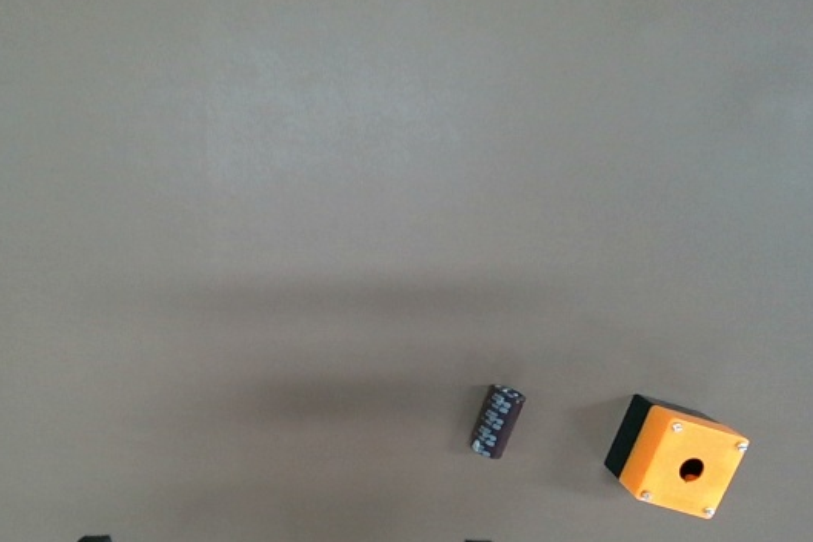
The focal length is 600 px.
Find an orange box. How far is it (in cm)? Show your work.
Pixel: (675, 458)
Edges: (650, 502), (695, 411)
Span in pixels = √((695 − 650)² + (502 − 411)²) = 102 px
True span ≈ 8.7 cm
Distance from the camera = focal length × true span ÷ span in pixels = 600 × 8.7 ÷ 102 = 51.2 cm
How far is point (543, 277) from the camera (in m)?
0.516
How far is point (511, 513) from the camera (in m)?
0.572
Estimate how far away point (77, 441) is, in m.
0.555
